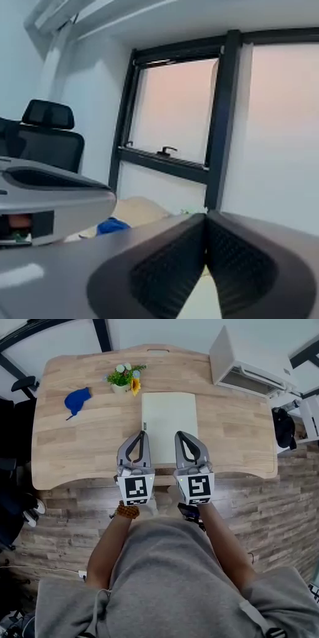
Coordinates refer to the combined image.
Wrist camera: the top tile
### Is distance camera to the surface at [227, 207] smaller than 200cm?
Yep

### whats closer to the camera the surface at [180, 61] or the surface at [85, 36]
The surface at [180, 61]

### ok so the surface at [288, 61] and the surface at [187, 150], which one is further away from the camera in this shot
The surface at [187, 150]

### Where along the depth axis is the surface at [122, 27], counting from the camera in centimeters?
116.7cm

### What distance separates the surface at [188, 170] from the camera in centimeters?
114.2cm

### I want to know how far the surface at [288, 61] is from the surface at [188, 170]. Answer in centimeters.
87.0cm

